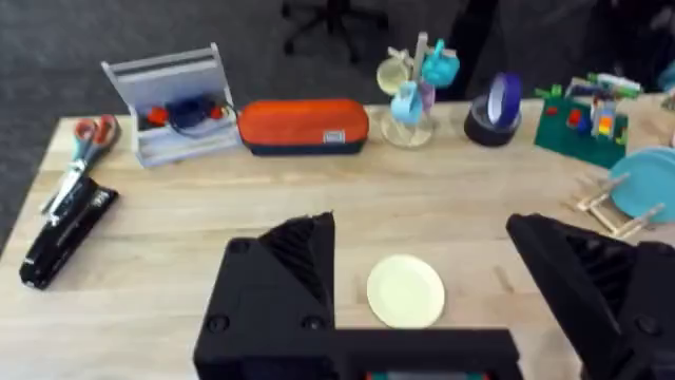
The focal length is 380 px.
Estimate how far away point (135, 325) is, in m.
0.548
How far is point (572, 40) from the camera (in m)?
2.314
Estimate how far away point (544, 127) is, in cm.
75.4
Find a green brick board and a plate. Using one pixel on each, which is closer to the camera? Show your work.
Green brick board: at (559, 138), depth ~ 74.0 cm
Plate: at (406, 291), depth ~ 57.4 cm
Comparison: 57.4 < 74.0
Answer: plate
